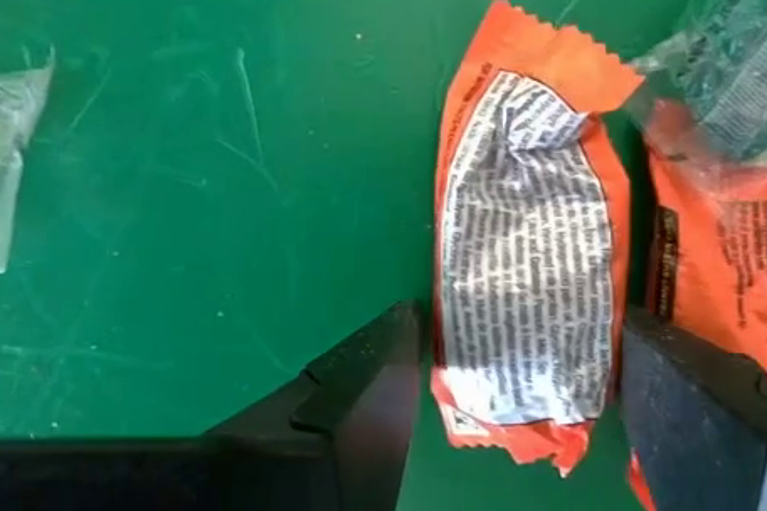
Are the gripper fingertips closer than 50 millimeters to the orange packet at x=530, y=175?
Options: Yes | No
Yes
